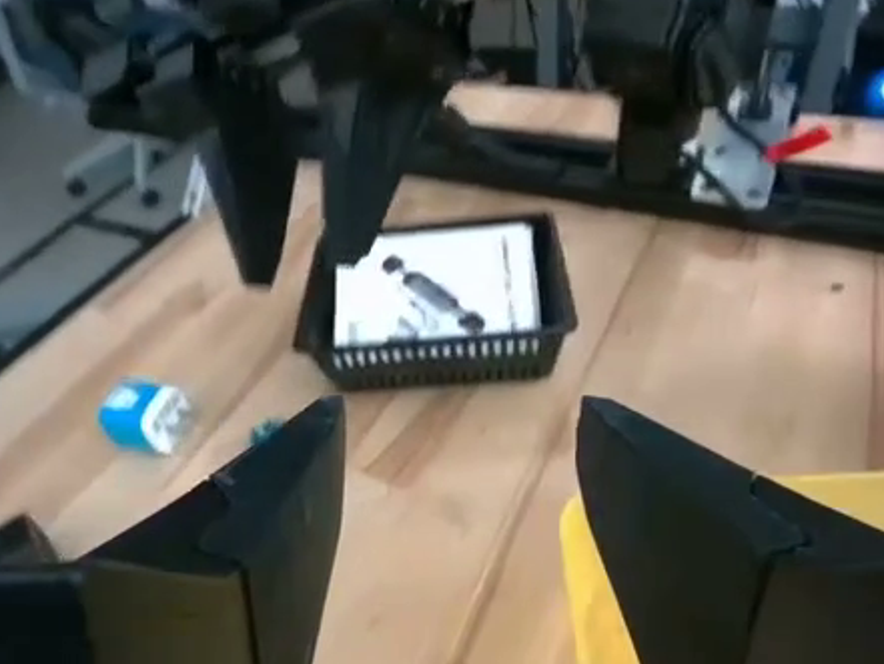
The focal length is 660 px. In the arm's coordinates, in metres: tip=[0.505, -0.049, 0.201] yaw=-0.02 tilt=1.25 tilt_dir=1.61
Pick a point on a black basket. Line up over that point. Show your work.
Black basket: pixel (439, 303)
Where the gripper would land: below the picture
Gap right in the picture ≈ -0.019 m
Gap up in the picture ≈ 0.223 m
Picture right, in the arm's axes = (cos(yaw), sin(yaw)) = (cos(-0.02), sin(-0.02)) = (1.000, -0.020)
Picture up, in the arm's axes = (-sin(yaw), cos(yaw)) = (0.020, 1.000)
Move = gap right * picture right + gap up * picture up = -0.019 * (1.000, -0.020) + 0.223 * (0.020, 1.000) = (-0.015, 0.223) m
New position = tip + move = (0.505, -0.049) + (-0.015, 0.223) = (0.490, 0.174) m
Distance to move = sqrt((-0.015)^2 + 0.223^2) = 0.224 m
Lined up before moving (within 0.02 m)? 0.224 >= 0.02, so no
